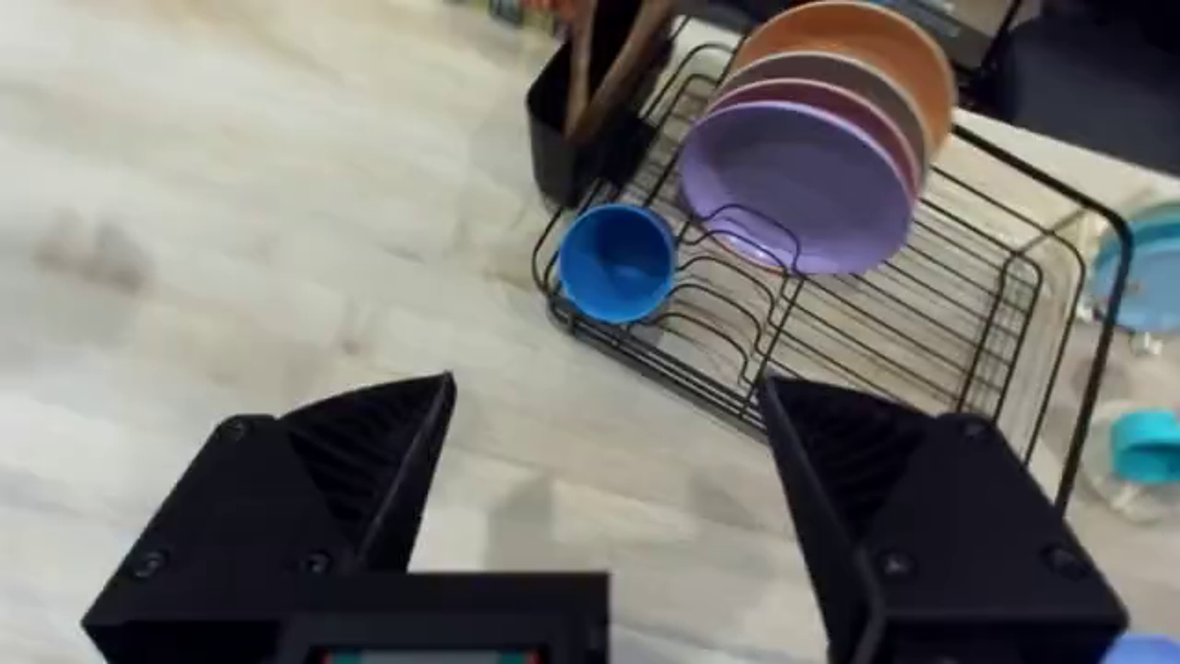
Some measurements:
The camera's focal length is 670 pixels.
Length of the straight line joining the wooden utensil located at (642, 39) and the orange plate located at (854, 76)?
Approximately 14.5 cm
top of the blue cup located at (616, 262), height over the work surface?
Approximately 12.4 cm
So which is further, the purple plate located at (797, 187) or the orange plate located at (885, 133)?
The purple plate
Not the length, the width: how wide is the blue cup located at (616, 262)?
Approximately 7.8 cm
